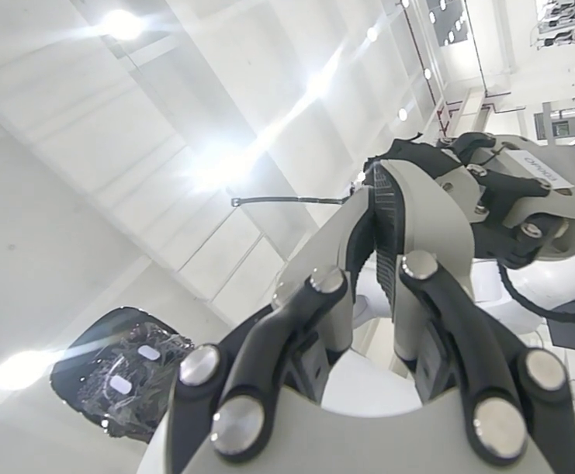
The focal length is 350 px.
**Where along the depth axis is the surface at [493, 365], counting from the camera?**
0.2 ft.

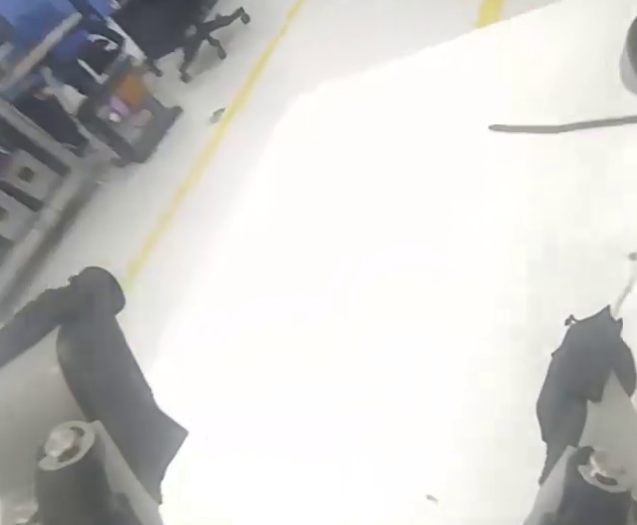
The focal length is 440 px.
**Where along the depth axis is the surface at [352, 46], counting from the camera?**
7.5 ft.

